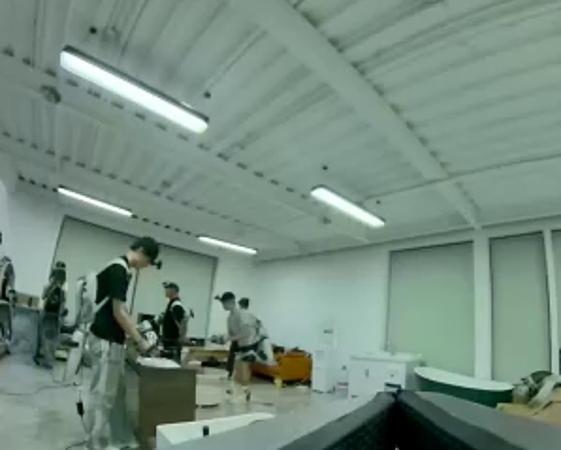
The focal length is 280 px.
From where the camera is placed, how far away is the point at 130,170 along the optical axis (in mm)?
4041

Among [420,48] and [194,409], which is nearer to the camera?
[420,48]

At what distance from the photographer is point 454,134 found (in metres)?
2.126

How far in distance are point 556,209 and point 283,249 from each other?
5079 mm

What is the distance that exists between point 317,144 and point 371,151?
539 mm

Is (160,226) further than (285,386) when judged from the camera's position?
Yes

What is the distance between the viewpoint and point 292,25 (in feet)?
4.992

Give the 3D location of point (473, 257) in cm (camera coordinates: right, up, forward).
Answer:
(269.8, -43.2, 338.2)

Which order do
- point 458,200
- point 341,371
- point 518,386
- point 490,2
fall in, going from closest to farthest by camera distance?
point 490,2 < point 518,386 < point 458,200 < point 341,371

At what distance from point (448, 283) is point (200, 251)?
538.2 centimetres

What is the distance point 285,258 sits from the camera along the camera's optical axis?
6.547 meters

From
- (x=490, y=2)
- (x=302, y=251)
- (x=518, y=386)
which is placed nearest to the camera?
(x=490, y=2)

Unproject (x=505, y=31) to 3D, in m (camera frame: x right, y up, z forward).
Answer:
(1.183, 1.205, 1.150)

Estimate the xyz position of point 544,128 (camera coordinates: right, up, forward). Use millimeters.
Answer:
(2124, 907, 1662)

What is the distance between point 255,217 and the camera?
509.7cm

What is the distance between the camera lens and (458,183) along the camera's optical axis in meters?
2.792

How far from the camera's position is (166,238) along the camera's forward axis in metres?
6.502

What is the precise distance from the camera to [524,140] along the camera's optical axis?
1.871 meters

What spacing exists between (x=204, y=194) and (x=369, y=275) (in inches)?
116.47

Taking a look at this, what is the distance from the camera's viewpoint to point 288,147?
293.4 cm

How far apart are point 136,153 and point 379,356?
13.501ft

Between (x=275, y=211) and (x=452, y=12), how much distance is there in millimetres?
3762

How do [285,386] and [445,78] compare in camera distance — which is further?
[285,386]
